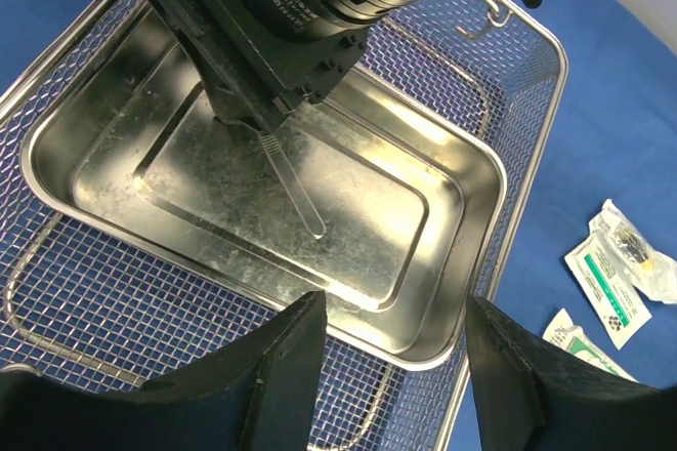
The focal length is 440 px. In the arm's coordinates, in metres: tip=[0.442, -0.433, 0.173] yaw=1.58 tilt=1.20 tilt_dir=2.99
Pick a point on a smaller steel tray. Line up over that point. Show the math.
Smaller steel tray: pixel (137, 164)
Where the gripper would land: (313, 339)
Gap right in the image ≈ -0.109 m
Gap up in the image ≈ 0.095 m
Image right, in the arm's axes = (cos(yaw), sin(yaw)) = (cos(1.58), sin(1.58)) = (-0.009, 1.000)
Image up, in the arm's axes = (-sin(yaw), cos(yaw)) = (-1.000, -0.009)
Move = gap right × image right + gap up × image up = -0.109 × (-0.009, 1.000) + 0.095 × (-1.000, -0.009) = (-0.094, -0.110) m
Target = tip + move = (0.442, -0.433) + (-0.094, -0.110) = (0.348, -0.543) m
Length of the move = √((-0.094)² + (-0.110)²) = 0.145 m
Lined up before moving (within 0.02 m)? 0.145 ≥ 0.02, so no
